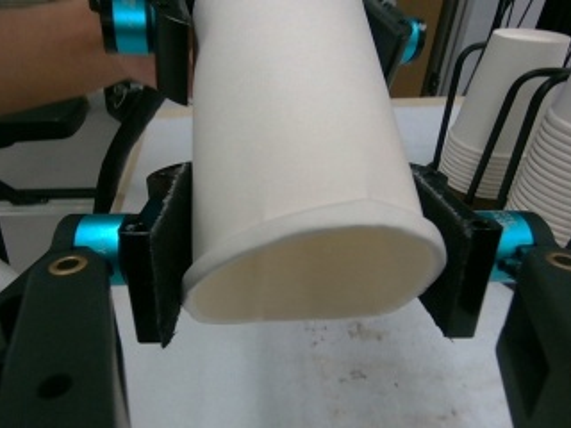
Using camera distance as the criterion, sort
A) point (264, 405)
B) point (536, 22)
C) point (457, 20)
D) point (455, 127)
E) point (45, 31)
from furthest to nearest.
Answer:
1. point (457, 20)
2. point (536, 22)
3. point (455, 127)
4. point (45, 31)
5. point (264, 405)

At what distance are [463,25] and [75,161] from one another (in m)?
1.871

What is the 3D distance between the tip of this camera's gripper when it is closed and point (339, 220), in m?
0.042

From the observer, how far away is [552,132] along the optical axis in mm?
256

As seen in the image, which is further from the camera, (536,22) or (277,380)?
(536,22)

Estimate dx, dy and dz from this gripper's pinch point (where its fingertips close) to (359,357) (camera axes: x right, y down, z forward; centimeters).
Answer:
(4.1, 7.8, 11.9)

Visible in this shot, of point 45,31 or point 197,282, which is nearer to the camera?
point 197,282

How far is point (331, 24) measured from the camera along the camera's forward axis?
9.2 cm

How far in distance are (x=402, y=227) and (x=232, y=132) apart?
4.0 cm

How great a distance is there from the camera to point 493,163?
1.100ft

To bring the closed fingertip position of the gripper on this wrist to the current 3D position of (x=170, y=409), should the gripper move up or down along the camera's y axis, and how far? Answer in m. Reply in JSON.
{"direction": "down", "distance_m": 0.096}

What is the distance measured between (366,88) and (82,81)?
0.962ft

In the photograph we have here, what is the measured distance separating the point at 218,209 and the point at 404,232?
0.038 meters

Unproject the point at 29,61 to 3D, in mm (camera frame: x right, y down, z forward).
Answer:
(-200, -119, 288)

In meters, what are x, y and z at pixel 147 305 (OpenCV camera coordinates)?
(-0.030, 0.020, 0.081)

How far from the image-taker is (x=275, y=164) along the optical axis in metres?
0.077

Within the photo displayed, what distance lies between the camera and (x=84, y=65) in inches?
11.53

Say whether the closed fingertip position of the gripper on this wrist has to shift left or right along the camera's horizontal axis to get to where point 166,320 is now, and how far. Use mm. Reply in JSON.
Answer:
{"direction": "left", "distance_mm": 28}

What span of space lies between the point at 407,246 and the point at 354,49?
0.156 feet

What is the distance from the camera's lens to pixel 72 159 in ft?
5.598

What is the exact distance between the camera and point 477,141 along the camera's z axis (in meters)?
0.338

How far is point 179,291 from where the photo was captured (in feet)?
0.292

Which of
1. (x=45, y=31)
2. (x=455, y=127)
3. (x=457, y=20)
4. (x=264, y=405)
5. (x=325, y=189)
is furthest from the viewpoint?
(x=457, y=20)

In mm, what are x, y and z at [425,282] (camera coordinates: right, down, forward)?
(32, 16, 92)

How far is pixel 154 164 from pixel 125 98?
184.9 cm

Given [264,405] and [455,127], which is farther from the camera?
[455,127]

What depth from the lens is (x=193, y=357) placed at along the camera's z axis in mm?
226
